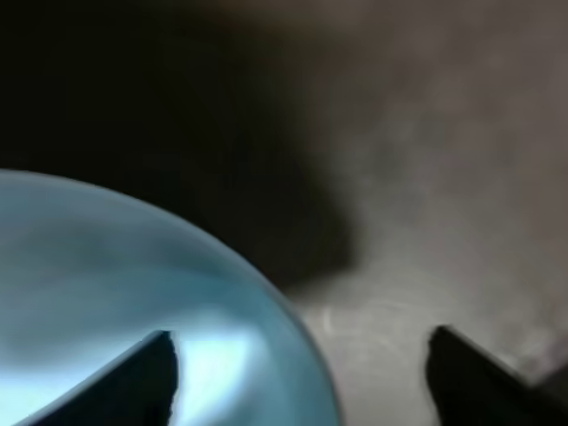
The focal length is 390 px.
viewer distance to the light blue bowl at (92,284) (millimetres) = 100
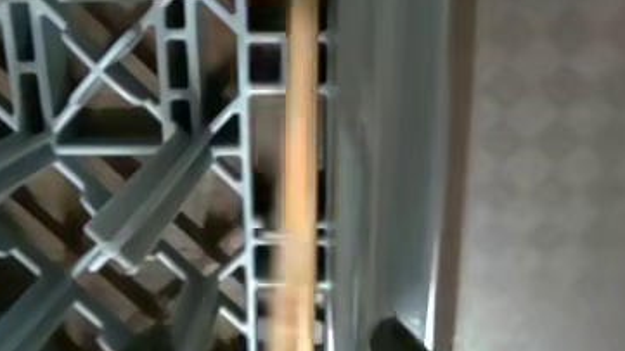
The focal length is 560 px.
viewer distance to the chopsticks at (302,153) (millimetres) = 177
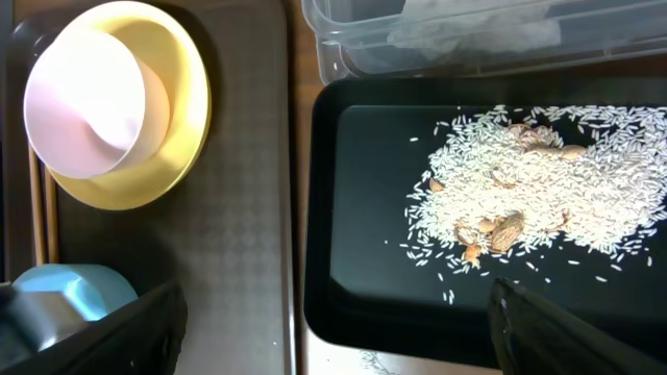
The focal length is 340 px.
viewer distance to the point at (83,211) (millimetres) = 327
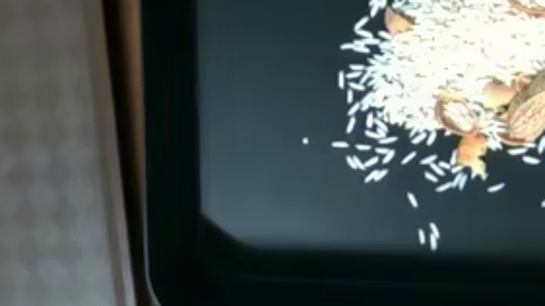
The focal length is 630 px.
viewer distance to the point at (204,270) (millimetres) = 265
